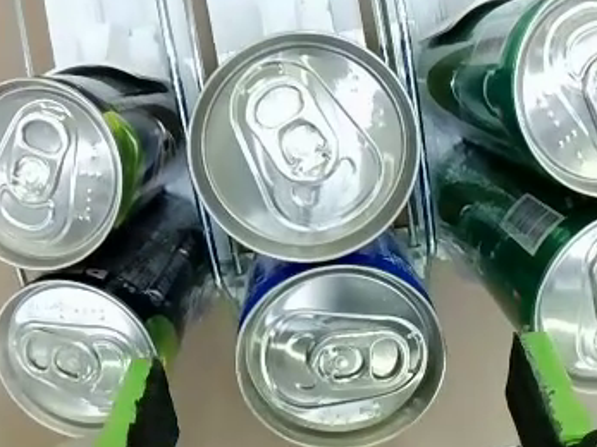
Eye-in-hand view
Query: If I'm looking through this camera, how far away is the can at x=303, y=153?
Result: 13.5 centimetres
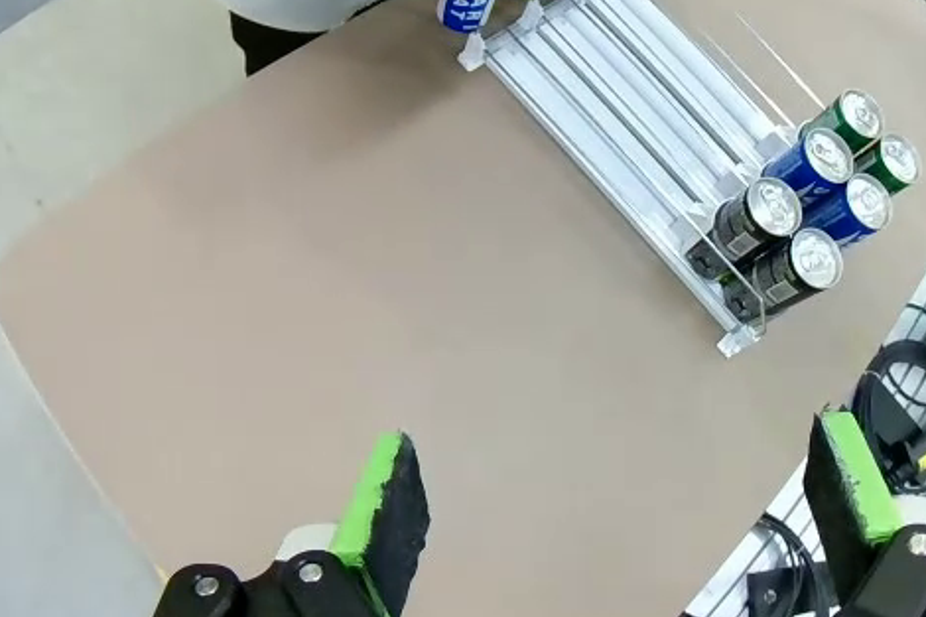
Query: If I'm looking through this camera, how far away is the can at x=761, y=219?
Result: 54.9 centimetres
